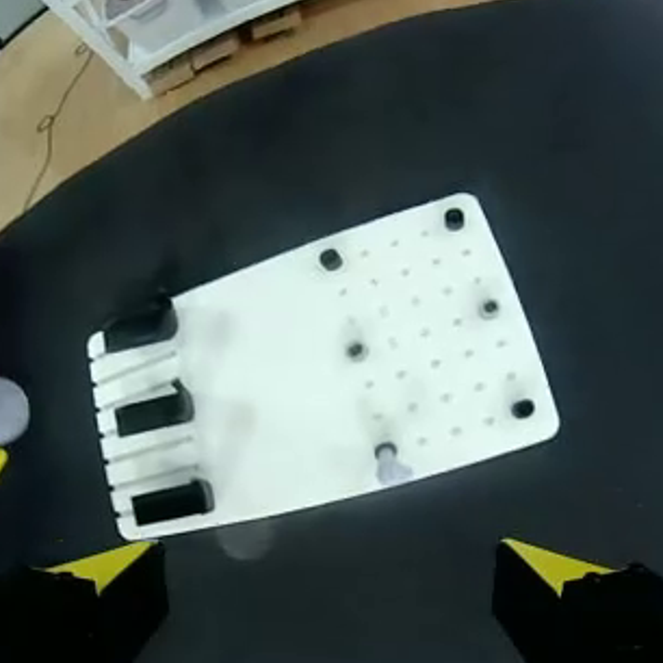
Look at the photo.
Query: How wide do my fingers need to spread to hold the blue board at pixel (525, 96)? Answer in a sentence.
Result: I can't see the blue board here.
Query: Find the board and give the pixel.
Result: (419, 349)
